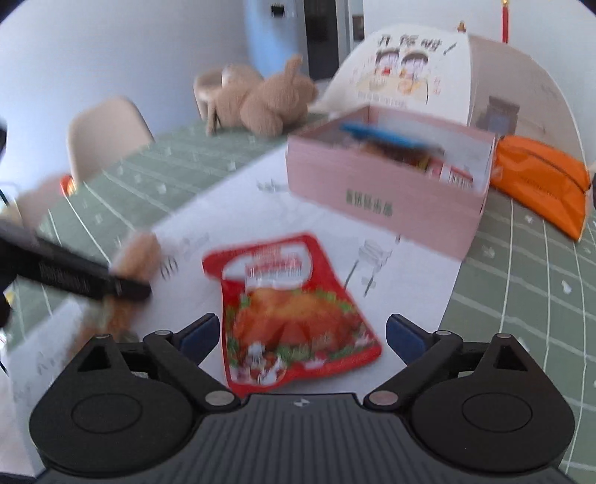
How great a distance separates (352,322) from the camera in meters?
0.18

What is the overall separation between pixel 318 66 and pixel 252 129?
3376mm

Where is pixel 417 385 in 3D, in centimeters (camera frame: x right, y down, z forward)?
(2.9, 3.4, 5.9)

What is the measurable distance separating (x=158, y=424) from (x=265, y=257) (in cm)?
17.7

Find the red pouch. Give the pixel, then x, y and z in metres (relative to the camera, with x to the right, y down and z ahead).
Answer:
(291, 313), at (-0.006, 0.039, 0.170)

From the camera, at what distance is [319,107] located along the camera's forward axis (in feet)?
1.79

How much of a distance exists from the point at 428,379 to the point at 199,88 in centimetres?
112.5

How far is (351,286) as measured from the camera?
0.686ft

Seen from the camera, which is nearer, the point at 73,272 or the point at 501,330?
the point at 73,272

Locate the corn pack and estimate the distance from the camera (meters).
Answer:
(139, 255), 0.216 meters

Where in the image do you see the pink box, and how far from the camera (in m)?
(387, 186), 0.225 m

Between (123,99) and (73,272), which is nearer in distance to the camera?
(73,272)

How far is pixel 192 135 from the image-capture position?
53.7cm

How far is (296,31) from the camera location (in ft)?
8.12

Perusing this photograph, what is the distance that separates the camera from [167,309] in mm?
204

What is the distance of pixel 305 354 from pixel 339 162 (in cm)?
16.8

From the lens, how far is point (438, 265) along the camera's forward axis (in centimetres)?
21.7

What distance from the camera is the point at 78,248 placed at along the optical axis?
0.28m

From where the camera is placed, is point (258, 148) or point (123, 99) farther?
point (123, 99)

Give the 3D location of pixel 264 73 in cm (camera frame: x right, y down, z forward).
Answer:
(-37.0, -179.2, 239.9)
